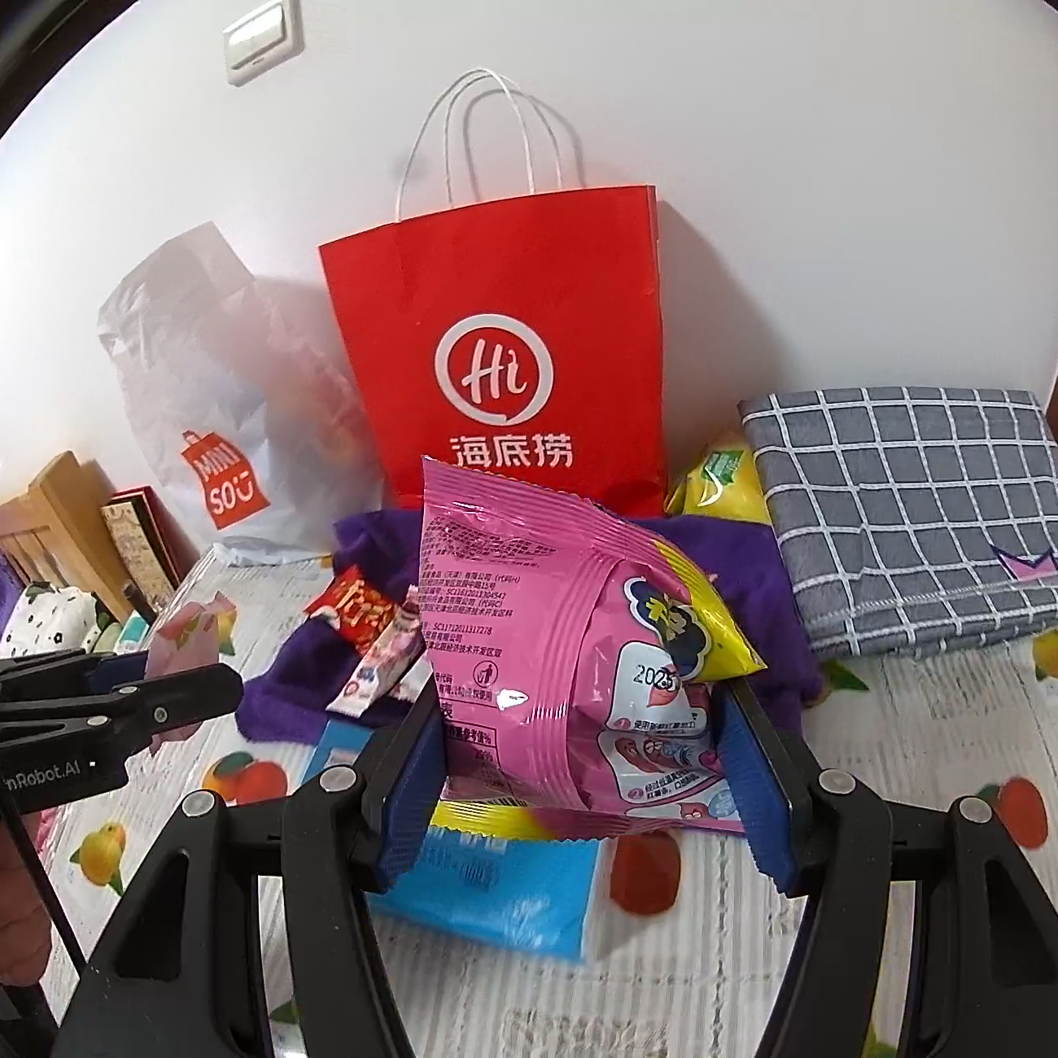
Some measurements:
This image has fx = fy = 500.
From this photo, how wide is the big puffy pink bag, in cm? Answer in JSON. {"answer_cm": 6.6}
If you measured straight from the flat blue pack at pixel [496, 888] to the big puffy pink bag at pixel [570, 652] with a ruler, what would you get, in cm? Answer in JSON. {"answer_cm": 14.1}
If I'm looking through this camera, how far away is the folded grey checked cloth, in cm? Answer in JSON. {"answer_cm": 33.9}
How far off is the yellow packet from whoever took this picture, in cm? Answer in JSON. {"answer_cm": 38.5}
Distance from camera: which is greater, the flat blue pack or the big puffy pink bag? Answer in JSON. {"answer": "flat blue pack"}
